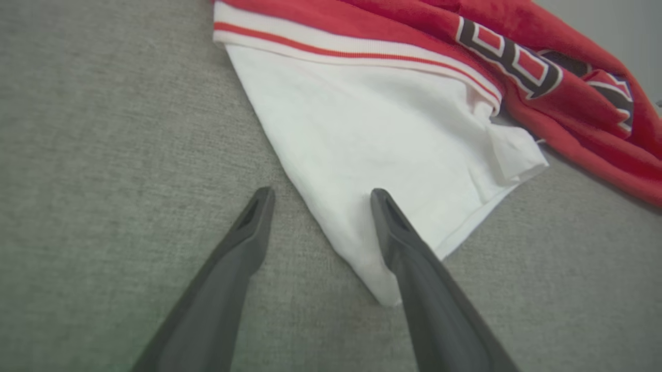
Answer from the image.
depth of pixel (x=226, y=197) -> ~10.1 centimetres
What's the z-distance of pixel (x=123, y=47) from the camera? -> ~10.6 centimetres
Pixel (x=239, y=56) is further than pixel (x=430, y=266) by how much? -> ~4.7 centimetres
Which is more close to camera, pixel (x=364, y=243) or pixel (x=567, y=311)? -> Pixel (x=364, y=243)
